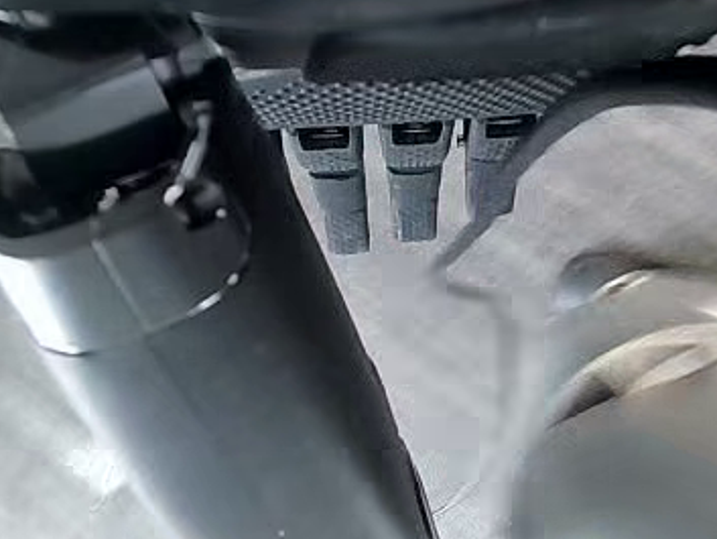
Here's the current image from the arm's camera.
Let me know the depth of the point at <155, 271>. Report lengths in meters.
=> about 0.061 m
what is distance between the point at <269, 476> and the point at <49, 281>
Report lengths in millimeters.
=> about 36 mm
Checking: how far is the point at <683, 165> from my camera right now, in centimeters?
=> about 52.7 cm
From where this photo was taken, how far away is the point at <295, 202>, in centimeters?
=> about 7.5 cm
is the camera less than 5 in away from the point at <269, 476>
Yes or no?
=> yes
